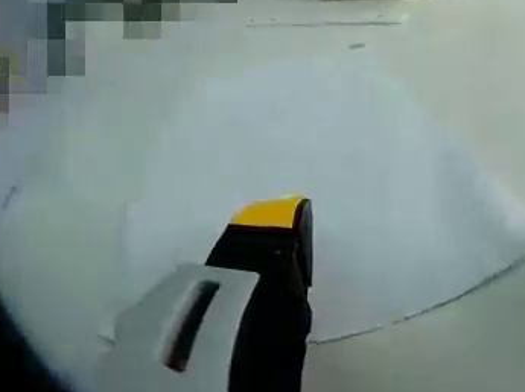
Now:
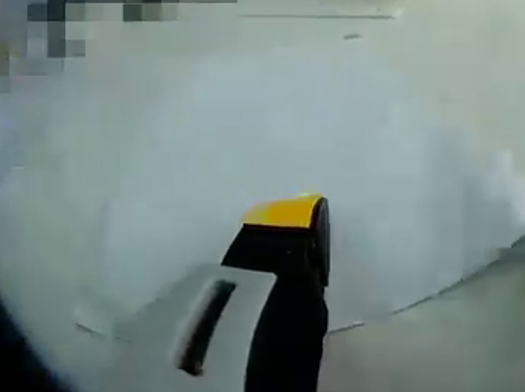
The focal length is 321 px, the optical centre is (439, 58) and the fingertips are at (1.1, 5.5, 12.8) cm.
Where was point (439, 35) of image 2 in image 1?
[440, 41]
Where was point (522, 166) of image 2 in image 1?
[520, 173]
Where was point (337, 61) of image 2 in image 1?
[338, 69]
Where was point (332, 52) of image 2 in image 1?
[334, 60]
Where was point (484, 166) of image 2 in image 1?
[483, 174]
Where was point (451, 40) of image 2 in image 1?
[452, 45]
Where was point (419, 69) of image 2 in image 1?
[421, 76]
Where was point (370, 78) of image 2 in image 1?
[374, 87]
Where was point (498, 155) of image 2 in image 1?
[496, 163]
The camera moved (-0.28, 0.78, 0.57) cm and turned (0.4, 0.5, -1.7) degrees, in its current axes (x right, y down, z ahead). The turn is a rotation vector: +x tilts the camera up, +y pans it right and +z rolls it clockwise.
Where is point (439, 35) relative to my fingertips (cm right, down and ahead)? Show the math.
Match in image 1: (440, 41)
Lens distortion: small
With the camera's turn undone = (440, 41) rotated by (-0.4, -0.5, 1.7) degrees = (438, 43)
Parallax in y = 43 − 35 = 8 px, too small to triangulate
Depth by eye ≈ 35.8 cm
Right of the camera = (x − centre x) × depth / focal length = (439 − 439) × 35.8 / 321 = 0.0 cm
Down from the camera = (y − centre y) × depth / focal length = (35 − 58) × 35.8 / 321 = -2.6 cm
Offset = (right, down, depth) − fingertips = (0.0, -2.6, 35.8) − (1.1, 5.5, 12.8) = (-1.1, -8.1, 23.0) cm
Between the fingers? no
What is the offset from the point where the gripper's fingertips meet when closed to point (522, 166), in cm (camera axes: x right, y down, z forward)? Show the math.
Match in image 1: (520, 173)
Lens distortion: too large to triangulate
Depth by eye ≈ 14.9 cm
Right of the camera ≈ 4.1 cm
Down from the camera ≈ 5.4 cm
Offset = (right, down, depth) − fingertips = (4.1, 5.4, 14.9) − (1.1, 5.5, 12.8) = (3.0, -0.1, 2.1) cm
Between the fingers? no
